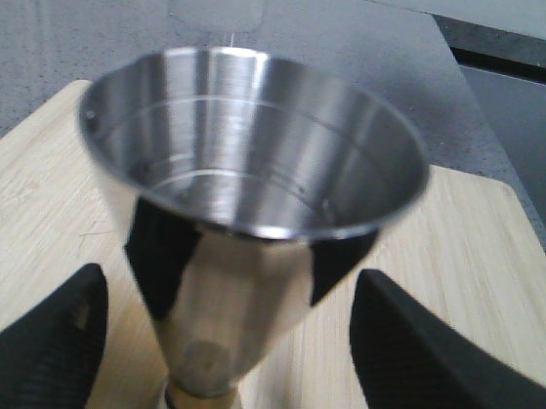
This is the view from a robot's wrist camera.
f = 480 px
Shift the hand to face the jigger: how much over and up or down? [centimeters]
0.4 centimeters right / 3.9 centimeters up.

